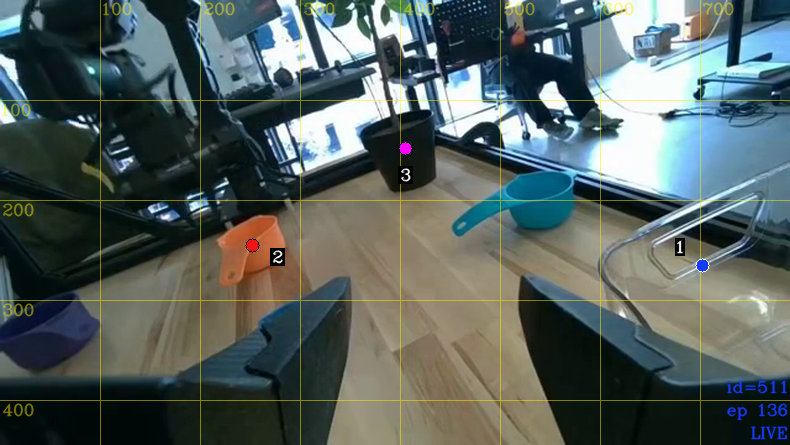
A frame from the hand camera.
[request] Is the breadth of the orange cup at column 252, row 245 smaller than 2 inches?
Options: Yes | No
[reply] No
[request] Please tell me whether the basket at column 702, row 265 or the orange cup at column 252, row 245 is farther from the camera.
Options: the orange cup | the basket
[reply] the orange cup
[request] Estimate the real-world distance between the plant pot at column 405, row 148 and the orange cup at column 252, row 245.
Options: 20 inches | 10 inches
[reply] 10 inches
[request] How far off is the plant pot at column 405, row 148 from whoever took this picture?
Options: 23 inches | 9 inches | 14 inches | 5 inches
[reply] 23 inches
